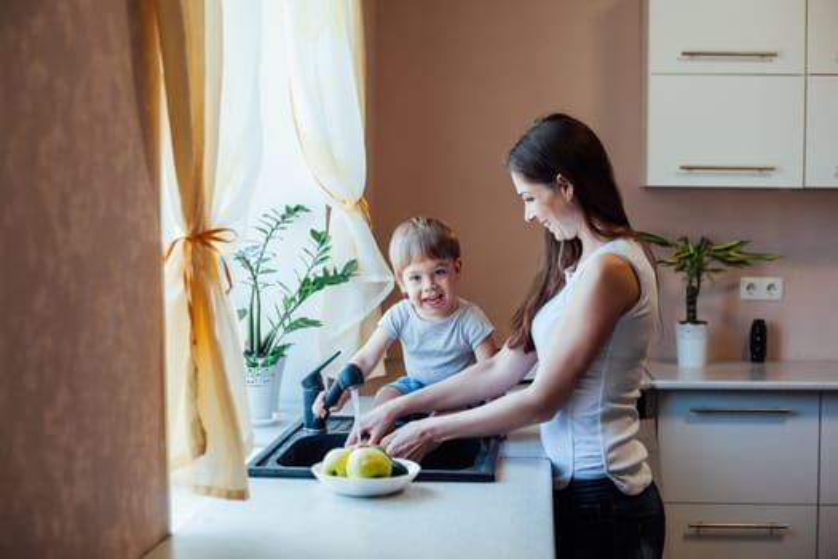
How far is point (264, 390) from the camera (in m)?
2.379
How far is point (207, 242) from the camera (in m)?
1.450
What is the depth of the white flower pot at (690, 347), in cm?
333.6
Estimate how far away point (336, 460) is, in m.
1.735
